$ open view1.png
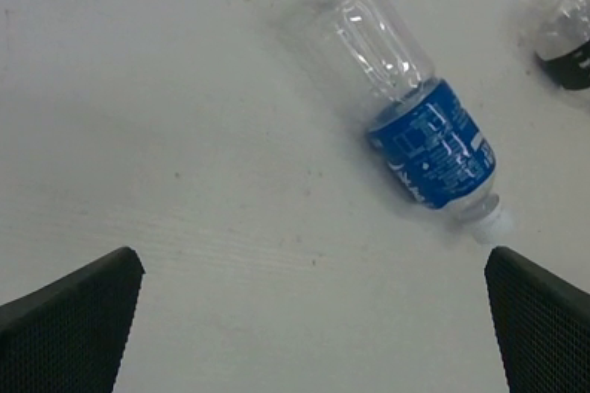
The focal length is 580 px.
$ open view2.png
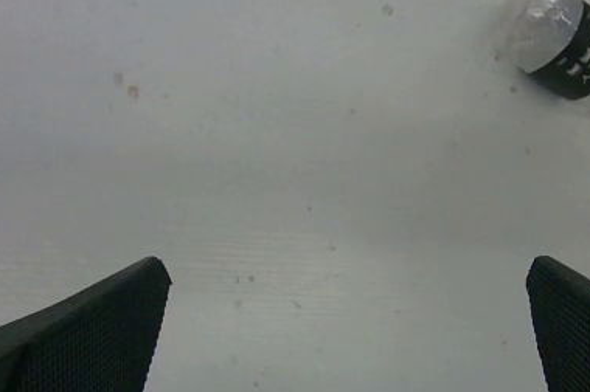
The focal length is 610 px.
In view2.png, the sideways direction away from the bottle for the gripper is left.
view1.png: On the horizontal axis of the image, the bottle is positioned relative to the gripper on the right.
